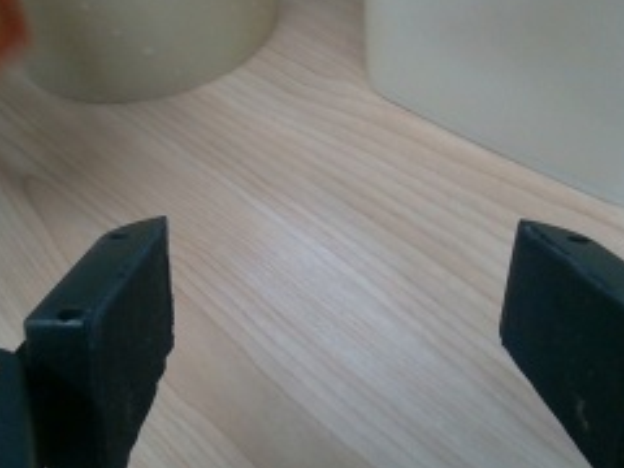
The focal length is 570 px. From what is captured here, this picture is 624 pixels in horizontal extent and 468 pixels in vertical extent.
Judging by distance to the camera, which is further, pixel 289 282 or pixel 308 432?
pixel 289 282

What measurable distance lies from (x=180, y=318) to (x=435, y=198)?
0.324 ft

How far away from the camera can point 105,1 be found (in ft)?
0.71

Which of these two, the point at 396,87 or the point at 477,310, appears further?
the point at 396,87

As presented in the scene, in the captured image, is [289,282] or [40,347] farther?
[289,282]

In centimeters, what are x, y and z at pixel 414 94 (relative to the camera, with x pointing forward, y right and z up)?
(23.1, 4.1, 5.6)

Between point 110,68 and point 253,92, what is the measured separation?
6.3 centimetres

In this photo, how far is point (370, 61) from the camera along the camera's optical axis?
23.9cm

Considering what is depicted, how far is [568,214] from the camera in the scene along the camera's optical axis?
0.20 meters

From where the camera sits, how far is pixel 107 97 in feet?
0.82

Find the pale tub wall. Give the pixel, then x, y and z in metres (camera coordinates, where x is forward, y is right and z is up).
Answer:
(594, 40), at (0.167, 0.082, 0.056)

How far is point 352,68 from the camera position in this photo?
262mm

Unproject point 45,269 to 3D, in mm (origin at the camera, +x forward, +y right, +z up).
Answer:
(190, -92, -12)

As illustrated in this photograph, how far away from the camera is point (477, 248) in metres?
0.19

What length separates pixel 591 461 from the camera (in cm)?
7.8

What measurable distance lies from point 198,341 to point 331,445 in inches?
1.99

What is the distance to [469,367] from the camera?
0.16 meters

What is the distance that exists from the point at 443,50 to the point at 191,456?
159 mm
